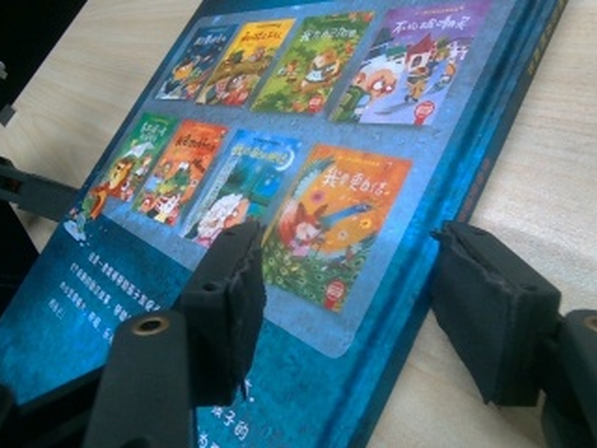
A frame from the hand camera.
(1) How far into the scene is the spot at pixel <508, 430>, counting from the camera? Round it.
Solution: 0.09 m
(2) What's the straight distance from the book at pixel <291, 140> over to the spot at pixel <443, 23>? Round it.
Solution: 0.07 m
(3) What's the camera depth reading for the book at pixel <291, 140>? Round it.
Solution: 0.16 m
